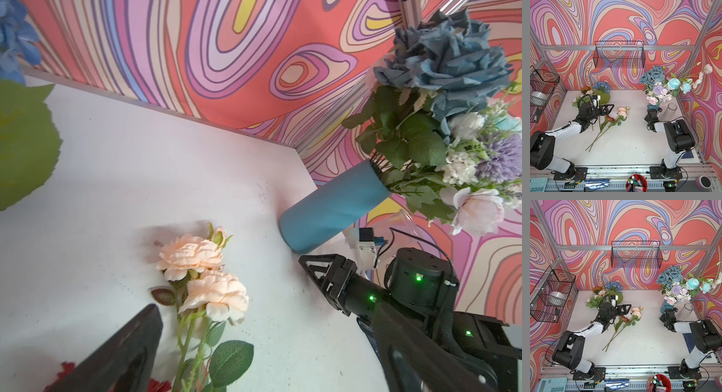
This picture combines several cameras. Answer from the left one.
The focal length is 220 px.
Tell me how long the blue vase at pixel 334,206 is, end to end. Give it in cm. Reply in plain English. -> Based on the photo, the length of the blue vase at pixel 334,206 is estimated at 20.6 centimetres.
Tell me which of the peach rose stem at pixel 201,272 and the blue vase at pixel 334,206 sits nearer to the lens. Reply in plain English. -> Between the blue vase at pixel 334,206 and the peach rose stem at pixel 201,272, the nearer to the camera turns out to be the peach rose stem.
